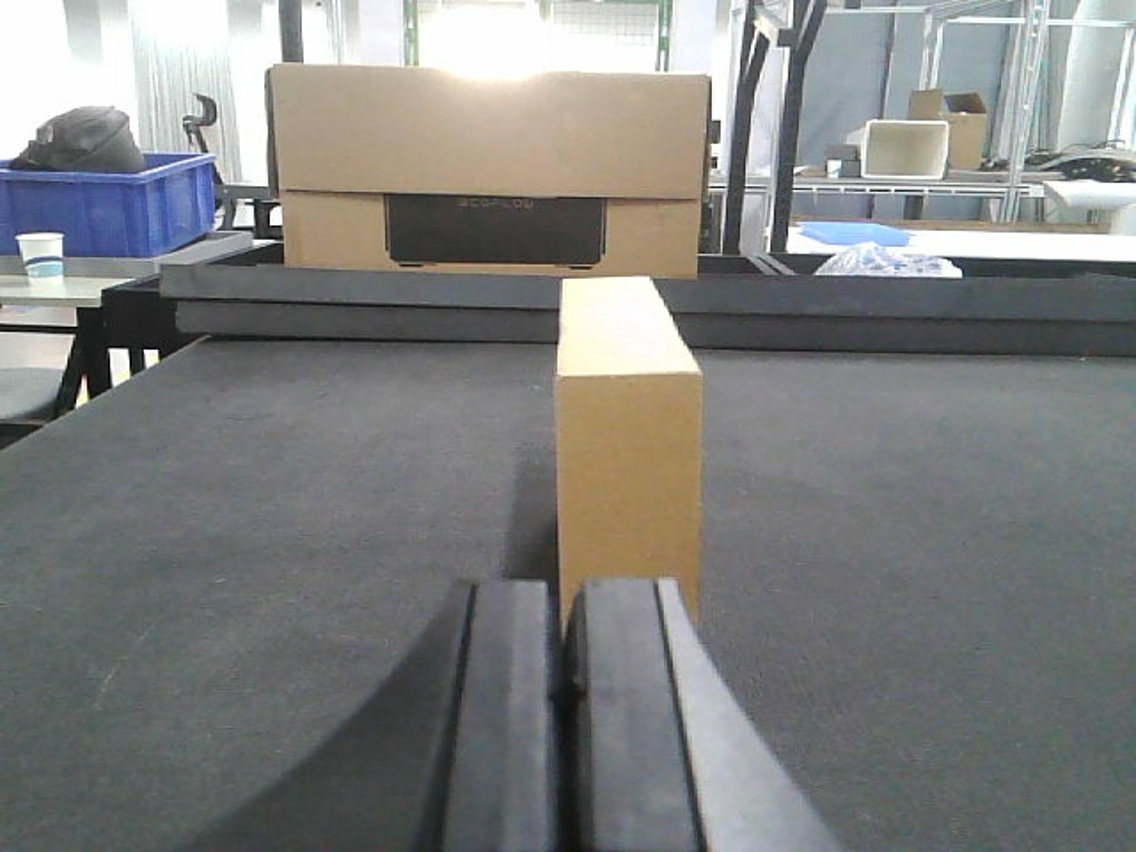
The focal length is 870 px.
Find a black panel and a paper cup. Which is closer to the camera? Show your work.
Black panel: pixel (497, 231), depth ≈ 100.3 cm
Paper cup: pixel (38, 252), depth ≈ 146.1 cm
Compare the depths: 100.3 < 146.1
Closer: black panel
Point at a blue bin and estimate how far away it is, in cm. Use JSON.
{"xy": [110, 194], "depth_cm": 158.2}
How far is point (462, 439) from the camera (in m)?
0.698
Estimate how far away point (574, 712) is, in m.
0.088
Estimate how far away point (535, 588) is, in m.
0.108
